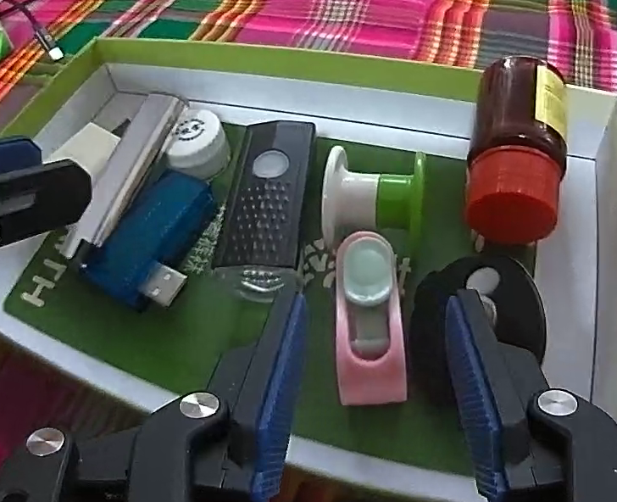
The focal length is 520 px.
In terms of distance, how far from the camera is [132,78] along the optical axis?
0.240 m

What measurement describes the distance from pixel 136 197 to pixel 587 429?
163mm

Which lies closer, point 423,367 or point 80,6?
point 423,367

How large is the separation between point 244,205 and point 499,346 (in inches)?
3.84

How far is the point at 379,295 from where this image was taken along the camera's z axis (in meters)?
0.142

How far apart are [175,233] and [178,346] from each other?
3.9cm

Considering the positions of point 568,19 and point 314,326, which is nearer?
point 314,326

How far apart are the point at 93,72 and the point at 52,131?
0.124 feet

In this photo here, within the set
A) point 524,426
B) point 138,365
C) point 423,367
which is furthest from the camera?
point 138,365

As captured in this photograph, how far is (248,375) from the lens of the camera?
9.2 cm

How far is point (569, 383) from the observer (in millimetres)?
138

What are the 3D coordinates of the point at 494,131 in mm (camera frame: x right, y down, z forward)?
(53, -34, 140)

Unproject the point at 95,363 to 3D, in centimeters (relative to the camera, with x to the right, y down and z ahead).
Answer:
(-7.2, 4.0, 16.5)

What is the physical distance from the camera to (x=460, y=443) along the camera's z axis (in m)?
0.135

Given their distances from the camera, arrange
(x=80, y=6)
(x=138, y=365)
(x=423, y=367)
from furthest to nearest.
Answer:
(x=80, y=6)
(x=138, y=365)
(x=423, y=367)

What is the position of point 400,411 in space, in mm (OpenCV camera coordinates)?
(25, 47, 144)

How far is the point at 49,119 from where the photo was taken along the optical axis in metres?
0.216

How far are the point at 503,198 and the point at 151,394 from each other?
0.395 ft

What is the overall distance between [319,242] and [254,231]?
0.021 m

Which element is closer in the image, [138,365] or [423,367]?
[423,367]

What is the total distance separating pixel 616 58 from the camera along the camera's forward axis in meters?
0.215

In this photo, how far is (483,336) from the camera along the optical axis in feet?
0.318

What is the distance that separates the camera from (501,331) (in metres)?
0.129
